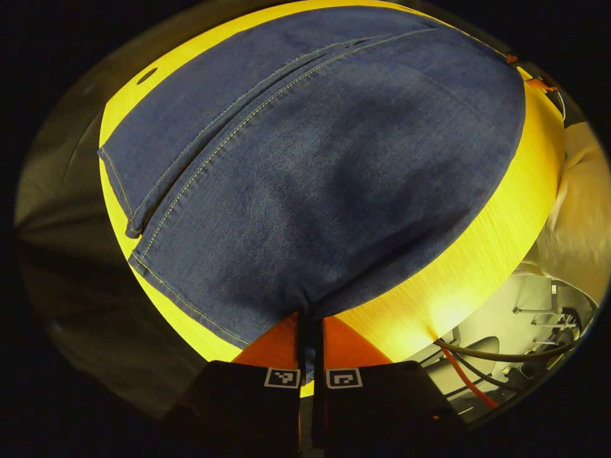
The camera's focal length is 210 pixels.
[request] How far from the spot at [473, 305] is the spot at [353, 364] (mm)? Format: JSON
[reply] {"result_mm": 113}
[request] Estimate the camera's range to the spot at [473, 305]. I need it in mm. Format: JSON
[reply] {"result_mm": 104}
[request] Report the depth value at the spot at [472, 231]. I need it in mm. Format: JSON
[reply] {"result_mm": 102}
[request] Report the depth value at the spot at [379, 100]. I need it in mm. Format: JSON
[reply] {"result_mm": 101}
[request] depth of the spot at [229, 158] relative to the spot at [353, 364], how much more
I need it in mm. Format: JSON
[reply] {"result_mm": 44}
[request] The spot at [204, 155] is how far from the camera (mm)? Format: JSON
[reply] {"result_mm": 114}
